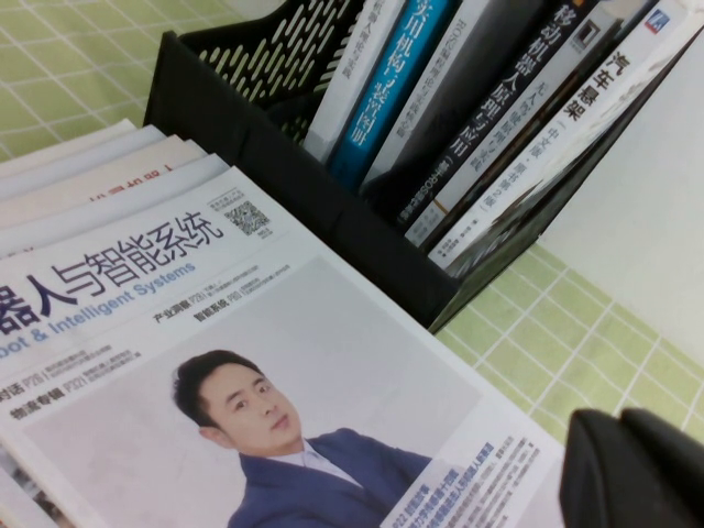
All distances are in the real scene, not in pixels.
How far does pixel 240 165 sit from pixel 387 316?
0.135 metres

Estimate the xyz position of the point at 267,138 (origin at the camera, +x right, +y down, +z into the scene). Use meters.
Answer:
(-0.044, -0.079, 0.392)

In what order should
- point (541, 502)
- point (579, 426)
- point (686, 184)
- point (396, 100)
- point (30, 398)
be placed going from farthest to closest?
point (686, 184) → point (396, 100) → point (541, 502) → point (30, 398) → point (579, 426)

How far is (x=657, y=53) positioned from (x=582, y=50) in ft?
0.123

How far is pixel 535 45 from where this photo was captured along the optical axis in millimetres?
342

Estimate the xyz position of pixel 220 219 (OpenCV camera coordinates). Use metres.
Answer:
(-0.071, -0.030, 0.383)

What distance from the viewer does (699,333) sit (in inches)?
21.69

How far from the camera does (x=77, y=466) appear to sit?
272 mm

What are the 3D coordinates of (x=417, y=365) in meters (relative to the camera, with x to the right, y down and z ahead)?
(0.040, 0.051, 0.360)

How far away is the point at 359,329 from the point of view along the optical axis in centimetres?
36.1

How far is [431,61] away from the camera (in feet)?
1.259

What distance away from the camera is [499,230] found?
1.272 feet

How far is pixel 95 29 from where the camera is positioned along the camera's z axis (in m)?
0.545

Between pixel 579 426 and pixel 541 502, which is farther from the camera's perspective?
pixel 541 502

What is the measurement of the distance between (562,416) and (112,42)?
0.449m

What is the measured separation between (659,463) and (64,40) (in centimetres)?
54.3

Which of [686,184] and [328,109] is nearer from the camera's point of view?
[328,109]

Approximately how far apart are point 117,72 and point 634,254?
1.445 feet

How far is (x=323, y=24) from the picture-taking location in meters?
0.506

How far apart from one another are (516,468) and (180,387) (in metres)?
0.172

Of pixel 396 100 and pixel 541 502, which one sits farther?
pixel 396 100

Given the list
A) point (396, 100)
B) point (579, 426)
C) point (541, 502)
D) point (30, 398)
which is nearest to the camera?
point (579, 426)

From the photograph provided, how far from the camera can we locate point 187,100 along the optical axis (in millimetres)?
419
